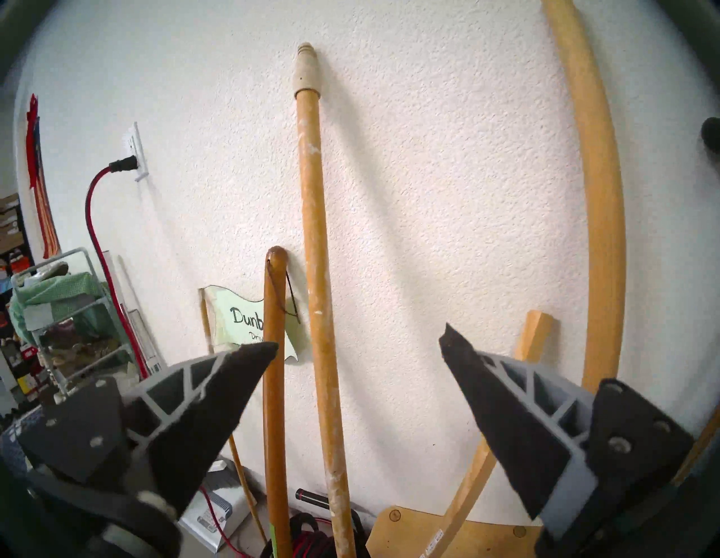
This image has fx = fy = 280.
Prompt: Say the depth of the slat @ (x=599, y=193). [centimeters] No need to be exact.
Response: About 18cm from the camera.

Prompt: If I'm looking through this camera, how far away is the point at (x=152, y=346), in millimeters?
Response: Its depth is about 800mm.

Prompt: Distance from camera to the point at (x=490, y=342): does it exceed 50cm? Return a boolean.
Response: false

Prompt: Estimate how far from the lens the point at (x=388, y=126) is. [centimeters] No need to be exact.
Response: About 30cm from the camera.

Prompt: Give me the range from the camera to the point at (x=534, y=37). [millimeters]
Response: Roughly 204mm from the viewpoint.

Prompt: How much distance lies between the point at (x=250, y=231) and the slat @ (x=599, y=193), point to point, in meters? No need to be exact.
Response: Looks like 0.44m.

